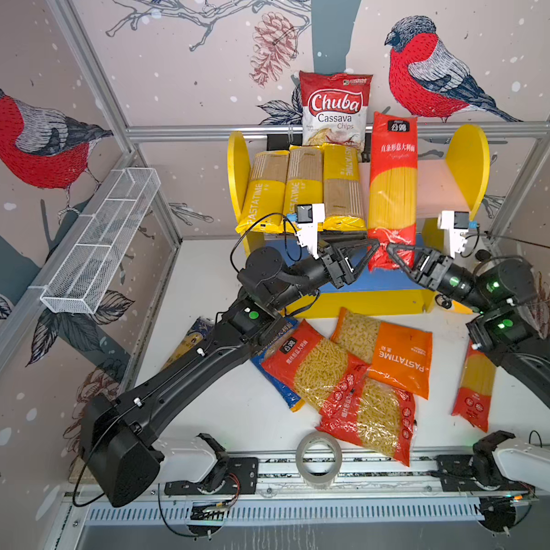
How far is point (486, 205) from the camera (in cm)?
118.8
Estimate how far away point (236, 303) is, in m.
0.56
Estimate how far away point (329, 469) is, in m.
0.76
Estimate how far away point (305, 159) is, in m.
0.81
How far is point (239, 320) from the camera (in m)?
0.53
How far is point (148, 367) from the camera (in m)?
0.92
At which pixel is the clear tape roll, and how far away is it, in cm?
(325, 436), 76.4 cm
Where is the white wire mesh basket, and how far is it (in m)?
(125, 204), 0.901 m
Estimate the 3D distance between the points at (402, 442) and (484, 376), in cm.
28.9
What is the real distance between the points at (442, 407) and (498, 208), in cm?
73.8
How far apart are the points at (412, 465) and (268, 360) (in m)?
0.41
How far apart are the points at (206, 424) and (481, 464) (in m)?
0.62
